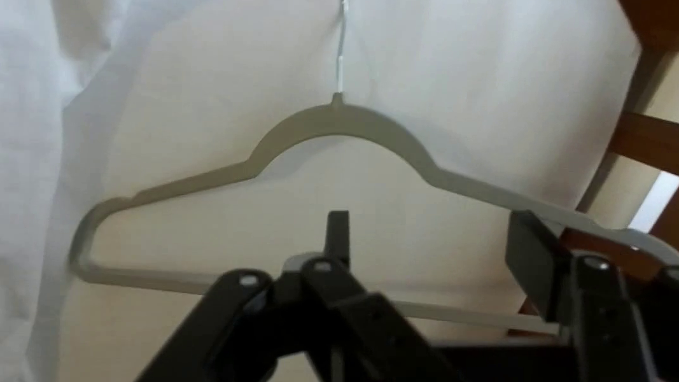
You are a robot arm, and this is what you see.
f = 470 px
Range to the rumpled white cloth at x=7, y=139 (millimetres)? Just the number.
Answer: 293
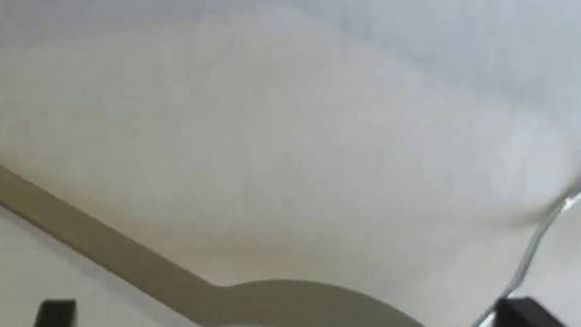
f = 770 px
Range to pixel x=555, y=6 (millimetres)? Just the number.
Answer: 278
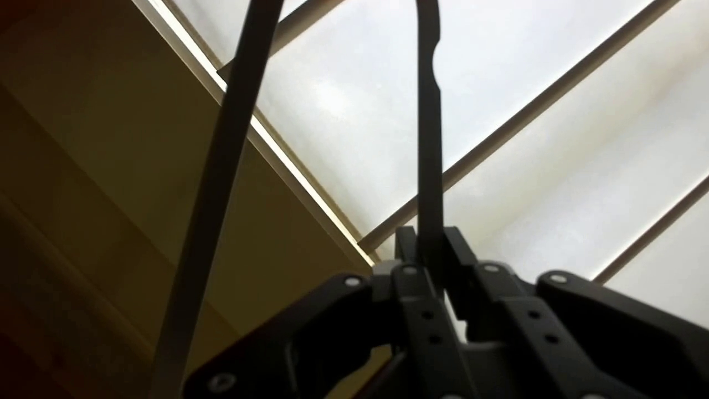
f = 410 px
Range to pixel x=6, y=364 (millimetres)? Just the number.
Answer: 403
